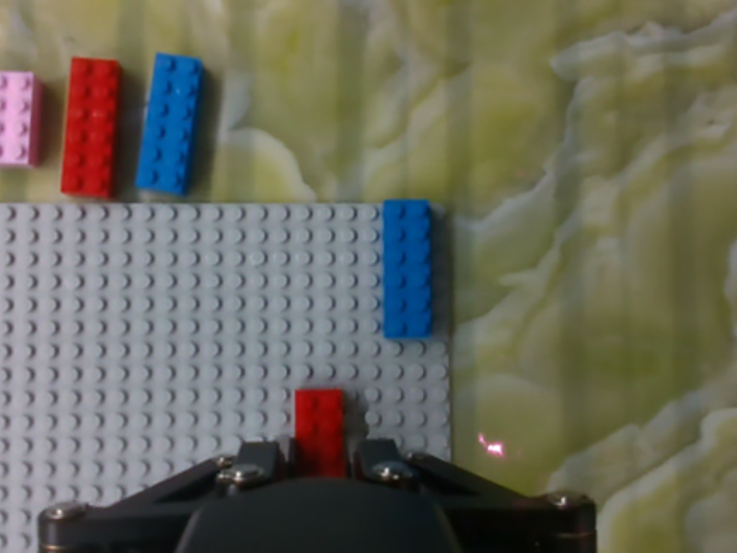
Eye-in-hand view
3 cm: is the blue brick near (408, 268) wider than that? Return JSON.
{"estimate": false}

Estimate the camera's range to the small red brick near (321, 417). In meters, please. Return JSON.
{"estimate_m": 0.258}

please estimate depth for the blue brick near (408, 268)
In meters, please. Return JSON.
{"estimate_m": 0.264}

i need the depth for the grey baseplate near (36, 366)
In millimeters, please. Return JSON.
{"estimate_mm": 266}

